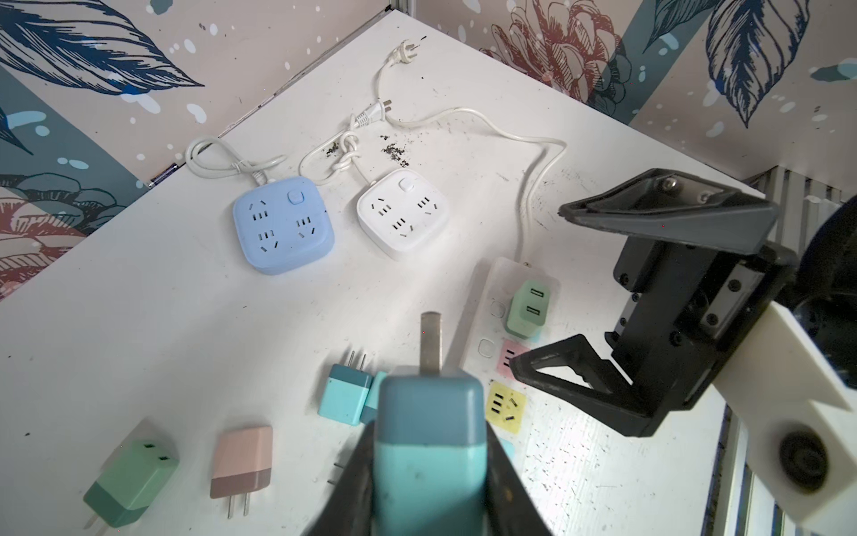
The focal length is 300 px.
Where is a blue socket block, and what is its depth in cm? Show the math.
Pixel: (349, 382)
Edges: (325, 388), (365, 401)
Size in the image = √((365 - 325)² + (401 - 388)²) = 42 px
Actual size ≈ 4.0 cm
Distance = focal length × actual size / size in the image = 300 × 4.0 / 42 = 28.6 cm
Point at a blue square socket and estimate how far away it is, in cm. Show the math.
Pixel: (281, 216)
Edges: (269, 183), (297, 267)
Size in the image = √((297 - 269)² + (267 - 183)²) = 89 px
Actual size ≈ 10.2 cm
Distance = focal length × actual size / size in the image = 300 × 10.2 / 89 = 34.4 cm
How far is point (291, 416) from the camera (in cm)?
29.8
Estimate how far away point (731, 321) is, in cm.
15.5
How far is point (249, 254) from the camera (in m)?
0.332
